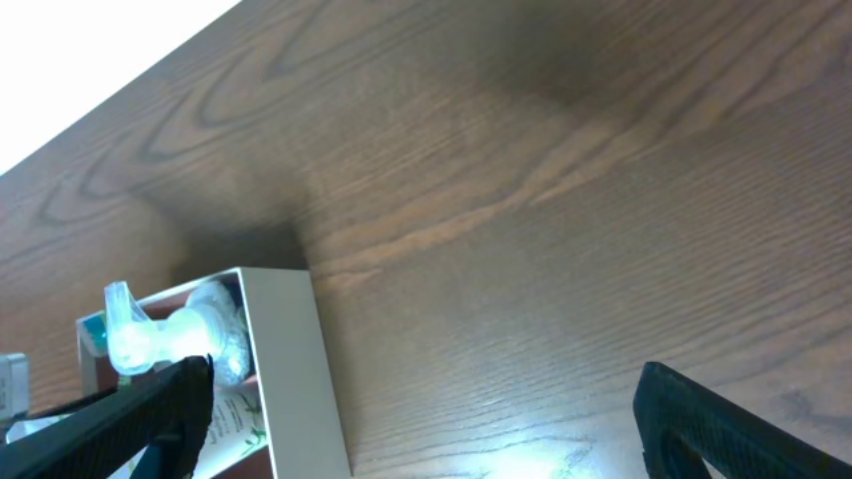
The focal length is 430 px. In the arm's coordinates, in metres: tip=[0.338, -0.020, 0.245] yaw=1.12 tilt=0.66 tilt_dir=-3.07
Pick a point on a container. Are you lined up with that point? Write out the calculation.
Container: pixel (300, 373)
Going straight down, the gripper lands at: (543, 324)
Gap right in the image ≈ -0.190 m
Gap up in the image ≈ -0.043 m
Image right, in the arm's axes = (cos(yaw), sin(yaw)) = (cos(1.12), sin(1.12)) = (0.436, 0.900)
Image up, in the arm's axes = (-sin(yaw), cos(yaw)) = (-0.900, 0.436)
Move = gap right × image right + gap up × image up = -0.190 × (0.436, 0.900) + (-0.043) × (-0.900, 0.436) = (-0.044, -0.190) m
Goal = tip + move = (0.338, -0.020) + (-0.044, -0.190) = (0.294, -0.210) m
Distance to move = √((-0.044)² + (-0.190)²) = 0.195 m
Lined up (within 0.02 m)? 0.195 ≥ 0.02, so no
